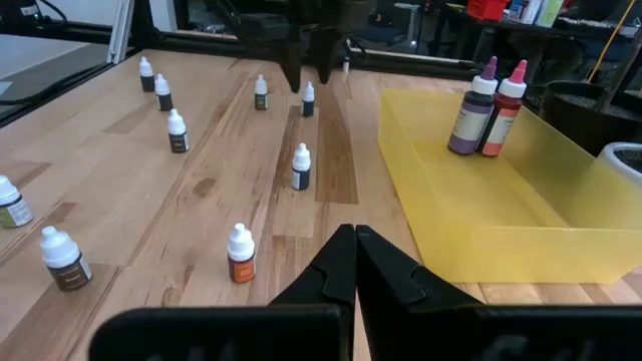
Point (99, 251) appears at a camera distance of 0.25m.
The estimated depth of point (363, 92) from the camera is 0.60m.
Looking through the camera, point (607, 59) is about 2.40m away.
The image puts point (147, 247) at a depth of 0.26m.
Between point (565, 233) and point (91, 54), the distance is 0.80m.
